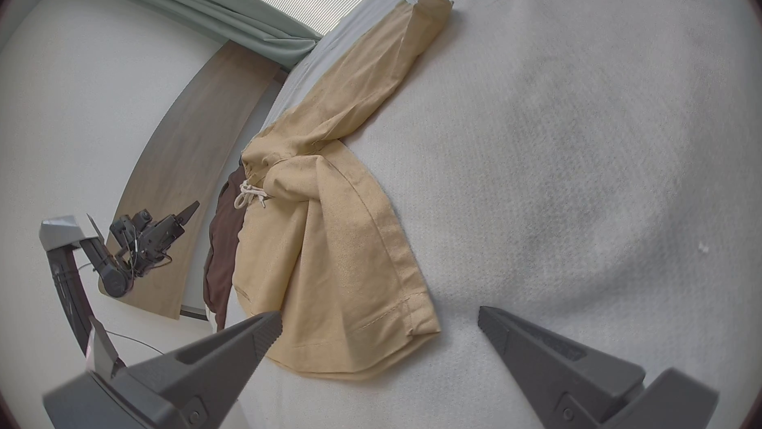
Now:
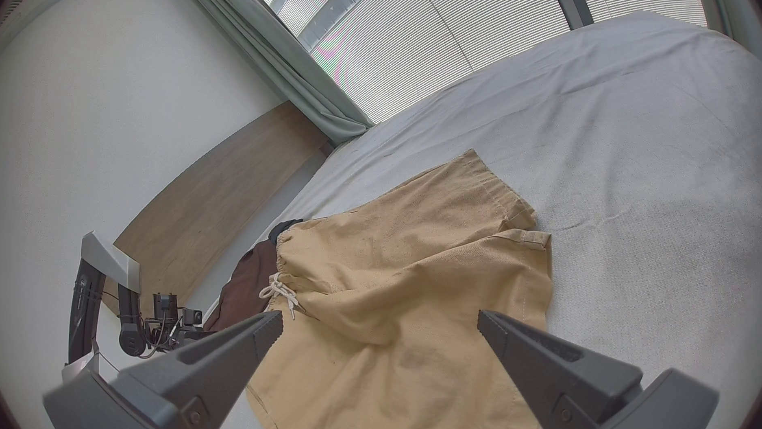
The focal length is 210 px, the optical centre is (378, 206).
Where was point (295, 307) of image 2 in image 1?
[264, 198]
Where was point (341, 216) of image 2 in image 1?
[293, 107]
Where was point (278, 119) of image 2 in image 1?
[224, 61]
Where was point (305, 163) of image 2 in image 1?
[262, 96]
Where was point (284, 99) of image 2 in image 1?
[224, 40]
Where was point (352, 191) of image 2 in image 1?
[304, 90]
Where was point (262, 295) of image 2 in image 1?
[237, 205]
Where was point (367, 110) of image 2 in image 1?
[315, 25]
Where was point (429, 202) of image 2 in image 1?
[364, 50]
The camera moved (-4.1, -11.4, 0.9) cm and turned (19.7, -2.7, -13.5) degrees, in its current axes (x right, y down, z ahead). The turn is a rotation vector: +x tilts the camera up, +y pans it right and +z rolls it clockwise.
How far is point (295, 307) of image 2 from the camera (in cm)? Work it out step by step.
Match in image 1: (264, 198)
Lens distortion: too large to triangulate
Depth ≈ 32.8 cm
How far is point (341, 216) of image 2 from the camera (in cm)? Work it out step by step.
Match in image 1: (293, 107)
Lens distortion: too large to triangulate
Depth ≈ 44.5 cm
